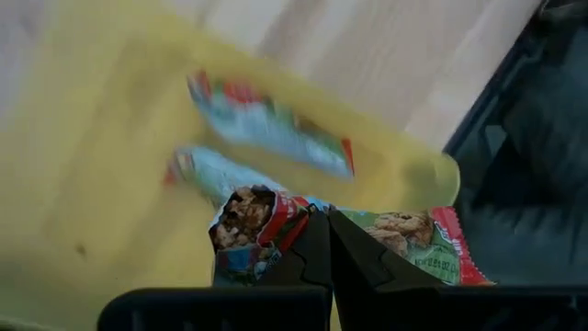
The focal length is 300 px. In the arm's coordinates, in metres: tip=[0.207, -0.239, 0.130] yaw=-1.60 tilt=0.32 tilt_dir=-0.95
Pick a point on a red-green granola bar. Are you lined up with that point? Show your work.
Red-green granola bar: at (405, 236)
Spot straight below the gripper: (264, 165)
Offset right in the picture ≈ 0.036 m
Offset up in the picture ≈ -0.011 m
Picture right, in the arm's axes = (cos(yaw), sin(yaw)) = (cos(-1.60), sin(-1.60)) = (-0.029, -1.000)
Picture up, in the arm's axes = (-sin(yaw), cos(yaw)) = (1.000, -0.029)
Move = offset right × picture right + offset up × picture up = 0.036 × (-0.029, -1.000) + (-0.011) × (1.000, -0.029) = (-0.012, -0.036) m
New position = tip + move = (0.207, -0.239) + (-0.012, -0.036) = (0.195, -0.275) m
Length of the move = √((-0.012)² + (-0.036)²) = 0.038 m
Lined up (within 0.02 m)? 0.038 ≥ 0.02, so no
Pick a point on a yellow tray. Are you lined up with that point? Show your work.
Yellow tray: at (83, 184)
Spot straight below the gripper: (264, 165)
Offset right in the picture ≈ -0.140 m
Offset up in the picture ≈ -0.011 m
Picture right, in the arm's axes = (cos(yaw), sin(yaw)) = (cos(-1.60), sin(-1.60)) = (-0.029, -1.000)
Picture up, in the arm's axes = (-sin(yaw), cos(yaw)) = (1.000, -0.029)
Move = offset right × picture right + offset up × picture up = -0.140 × (-0.029, -1.000) + (-0.011) × (1.000, -0.029) = (-0.007, 0.140) m
New position = tip + move = (0.207, -0.239) + (-0.007, 0.140) = (0.200, -0.099) m
Length of the move = √((-0.007)² + 0.140²) = 0.140 m
Lined up (within 0.02 m)? 0.140 ≥ 0.02, so no
